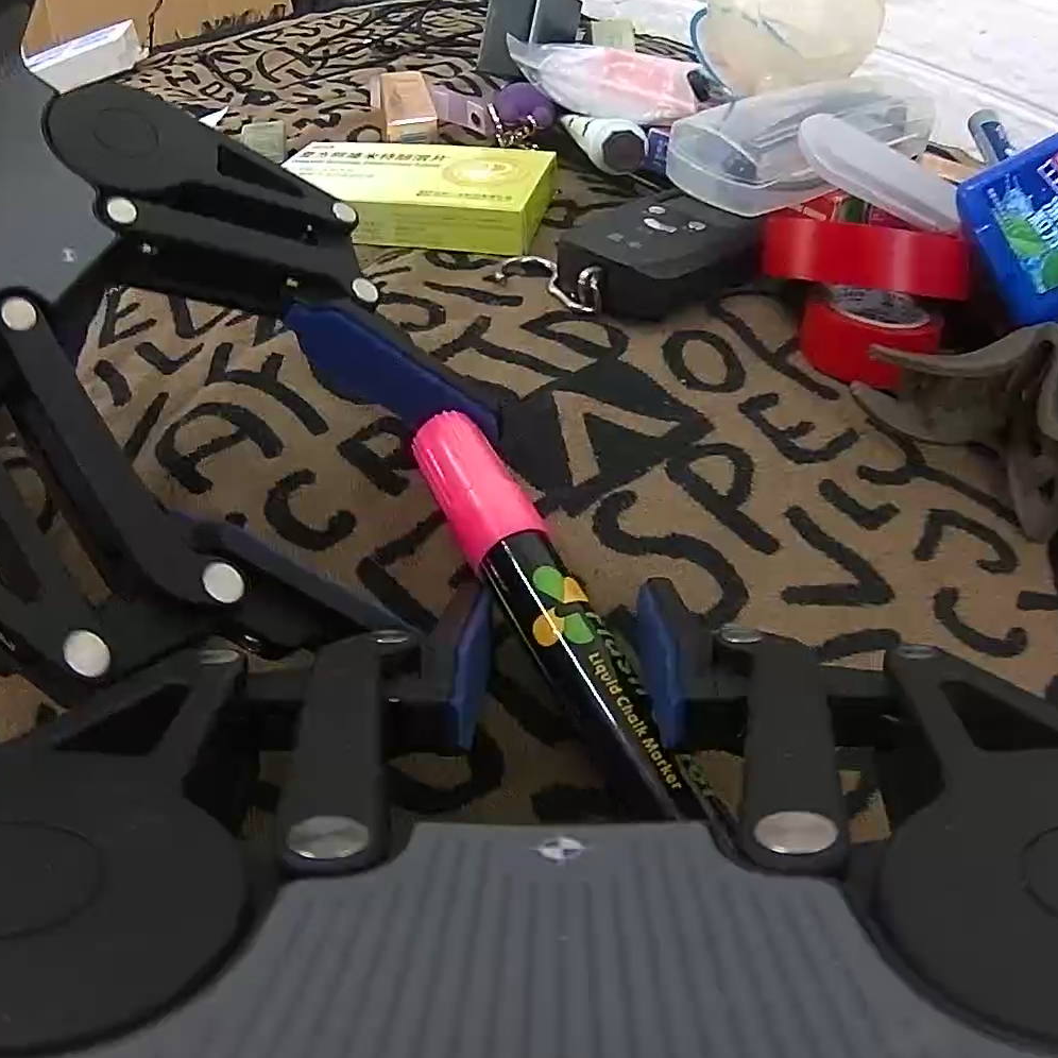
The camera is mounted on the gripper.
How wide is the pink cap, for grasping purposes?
16 mm.
